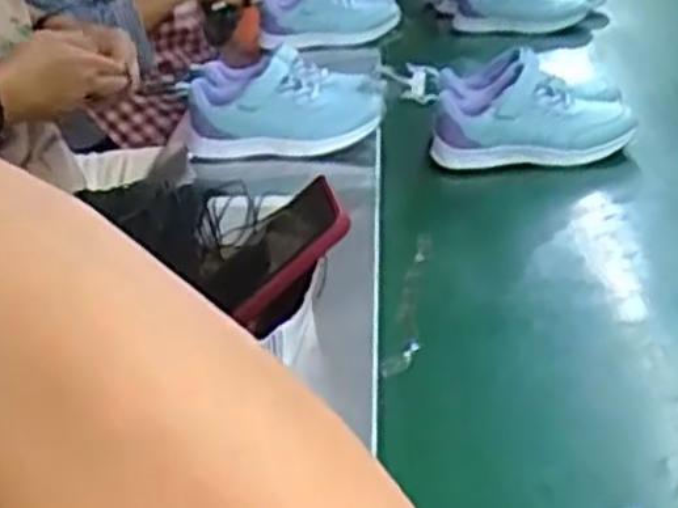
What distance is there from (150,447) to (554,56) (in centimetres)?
110.9

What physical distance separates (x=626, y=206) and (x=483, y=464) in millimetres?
390

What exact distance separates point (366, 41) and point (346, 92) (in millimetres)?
371

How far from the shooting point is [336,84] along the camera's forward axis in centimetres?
101.3

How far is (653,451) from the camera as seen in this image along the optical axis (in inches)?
22.51

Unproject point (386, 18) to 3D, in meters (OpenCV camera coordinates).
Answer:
(0.066, -0.331, 1.346)

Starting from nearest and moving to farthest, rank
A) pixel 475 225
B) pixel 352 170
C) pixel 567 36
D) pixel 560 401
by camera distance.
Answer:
pixel 560 401
pixel 475 225
pixel 352 170
pixel 567 36

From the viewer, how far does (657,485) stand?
54.8 centimetres

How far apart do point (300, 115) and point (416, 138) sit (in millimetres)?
121

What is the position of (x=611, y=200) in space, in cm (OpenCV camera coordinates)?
(25.6, -5.0, 89.8)

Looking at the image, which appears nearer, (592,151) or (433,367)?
(433,367)

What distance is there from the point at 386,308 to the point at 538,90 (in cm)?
35.6

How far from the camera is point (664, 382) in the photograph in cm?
62.8

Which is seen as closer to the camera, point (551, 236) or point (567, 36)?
point (551, 236)

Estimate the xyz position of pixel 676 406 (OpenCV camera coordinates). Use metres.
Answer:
(0.215, 0.097, 0.609)

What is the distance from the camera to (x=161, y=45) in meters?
1.44

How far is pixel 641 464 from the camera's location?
563 mm

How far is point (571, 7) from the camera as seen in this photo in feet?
4.68

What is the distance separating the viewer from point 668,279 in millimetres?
750

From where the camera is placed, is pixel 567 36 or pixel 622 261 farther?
pixel 567 36

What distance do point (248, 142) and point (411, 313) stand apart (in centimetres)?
34.2

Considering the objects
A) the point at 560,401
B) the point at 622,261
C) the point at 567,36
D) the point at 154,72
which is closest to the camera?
the point at 560,401

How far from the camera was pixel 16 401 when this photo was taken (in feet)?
0.64
